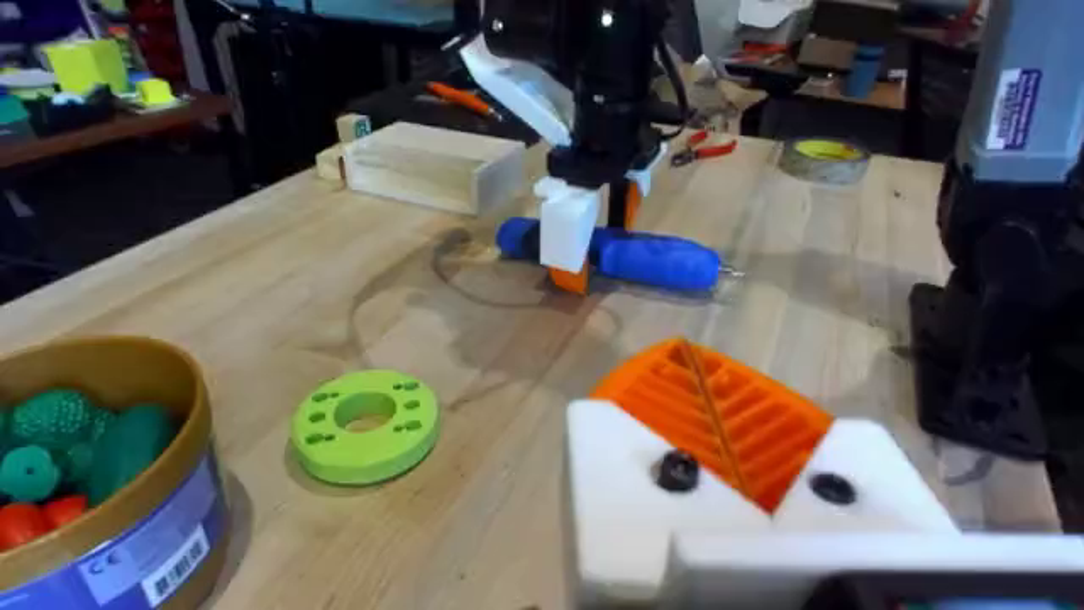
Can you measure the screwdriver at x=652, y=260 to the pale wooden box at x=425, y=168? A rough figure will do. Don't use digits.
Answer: thirty-one centimetres
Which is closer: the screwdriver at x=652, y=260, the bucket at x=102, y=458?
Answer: the bucket
